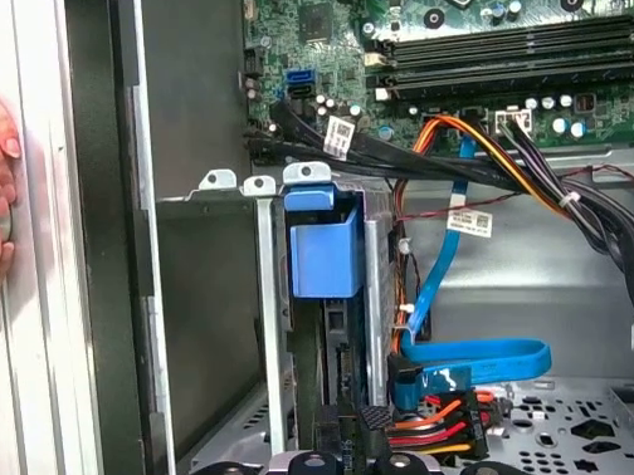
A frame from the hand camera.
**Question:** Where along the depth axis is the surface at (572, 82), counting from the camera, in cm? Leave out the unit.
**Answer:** 27

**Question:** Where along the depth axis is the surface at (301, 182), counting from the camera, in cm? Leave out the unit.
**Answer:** 18

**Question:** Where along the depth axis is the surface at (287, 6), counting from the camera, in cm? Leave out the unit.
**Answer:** 32

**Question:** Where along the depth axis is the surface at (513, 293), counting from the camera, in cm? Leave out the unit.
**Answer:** 31

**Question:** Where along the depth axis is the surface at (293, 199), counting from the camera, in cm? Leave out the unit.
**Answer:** 17

